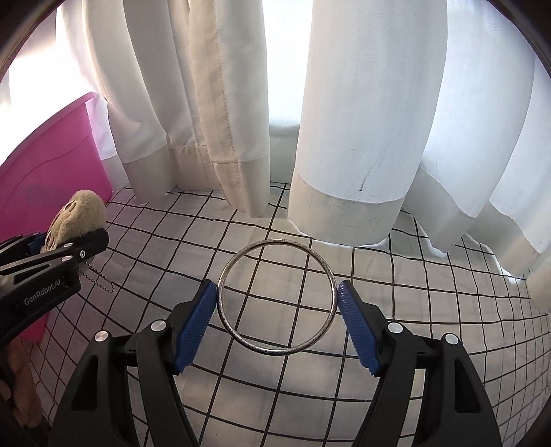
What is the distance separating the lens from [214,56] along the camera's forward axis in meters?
0.123

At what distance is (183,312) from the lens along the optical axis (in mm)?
84

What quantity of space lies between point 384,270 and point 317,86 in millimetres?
187

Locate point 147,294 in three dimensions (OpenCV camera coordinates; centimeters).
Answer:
(-13.2, 6.1, 18.2)

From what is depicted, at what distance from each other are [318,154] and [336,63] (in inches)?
3.07

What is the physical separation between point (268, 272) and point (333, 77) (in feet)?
0.589

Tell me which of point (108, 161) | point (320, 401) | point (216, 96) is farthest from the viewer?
point (108, 161)

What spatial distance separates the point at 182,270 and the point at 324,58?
0.229m

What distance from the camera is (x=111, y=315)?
162mm

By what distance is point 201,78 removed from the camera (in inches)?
5.55

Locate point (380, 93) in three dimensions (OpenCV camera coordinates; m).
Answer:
(0.071, -0.095, 0.108)

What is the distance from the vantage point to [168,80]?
165mm

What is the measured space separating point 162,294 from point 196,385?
0.095 m

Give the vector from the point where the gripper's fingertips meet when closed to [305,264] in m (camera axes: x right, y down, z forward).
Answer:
(0.028, -0.007, 0.080)

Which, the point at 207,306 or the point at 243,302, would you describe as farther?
the point at 243,302

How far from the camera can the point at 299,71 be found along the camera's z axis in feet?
0.580

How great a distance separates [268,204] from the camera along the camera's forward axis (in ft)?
0.861

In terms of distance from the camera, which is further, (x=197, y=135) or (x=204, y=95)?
(x=197, y=135)

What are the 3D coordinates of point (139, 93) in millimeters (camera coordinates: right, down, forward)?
(-165, -170, 172)

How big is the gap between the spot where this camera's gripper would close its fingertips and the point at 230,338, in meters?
0.072

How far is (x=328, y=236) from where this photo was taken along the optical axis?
21.8 centimetres

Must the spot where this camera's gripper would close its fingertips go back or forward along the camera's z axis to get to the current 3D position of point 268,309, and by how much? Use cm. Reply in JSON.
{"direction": "forward", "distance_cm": 5.0}

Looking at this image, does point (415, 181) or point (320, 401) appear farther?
point (415, 181)

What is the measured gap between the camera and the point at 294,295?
7.37 inches

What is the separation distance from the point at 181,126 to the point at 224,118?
82mm

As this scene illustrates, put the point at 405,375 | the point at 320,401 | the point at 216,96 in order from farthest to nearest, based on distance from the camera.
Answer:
the point at 216,96
the point at 320,401
the point at 405,375

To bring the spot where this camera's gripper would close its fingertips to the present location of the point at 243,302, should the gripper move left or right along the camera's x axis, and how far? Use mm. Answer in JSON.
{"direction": "left", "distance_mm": 30}
